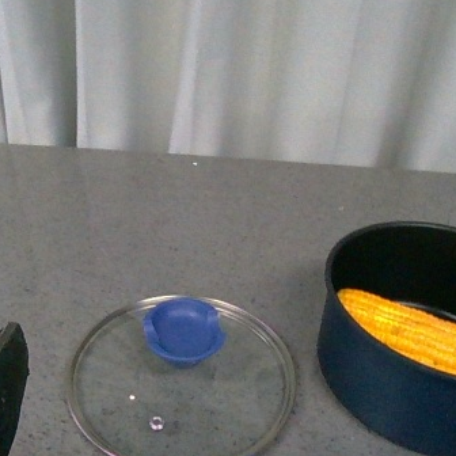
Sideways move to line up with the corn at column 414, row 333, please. right 15.6 cm
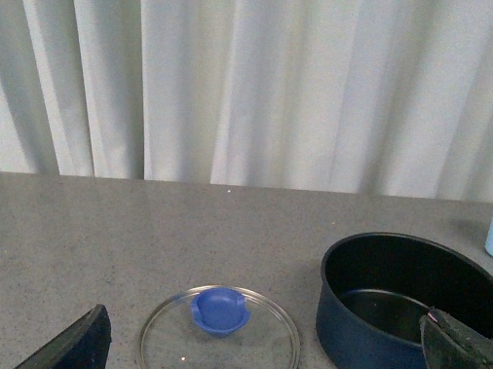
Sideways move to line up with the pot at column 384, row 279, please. right 18.3 cm
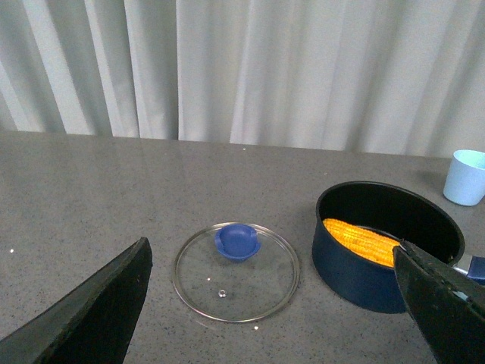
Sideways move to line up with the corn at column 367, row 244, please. right 15.3 cm
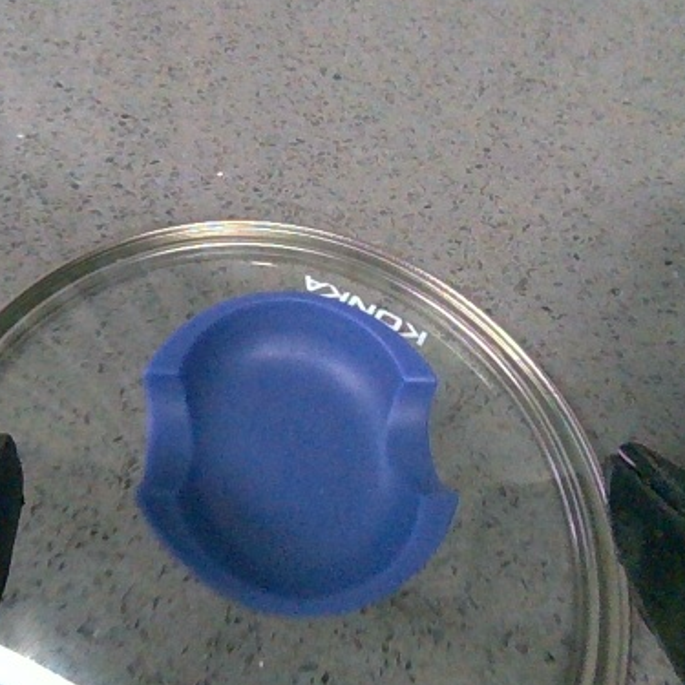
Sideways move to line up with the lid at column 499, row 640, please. right 4.8 cm
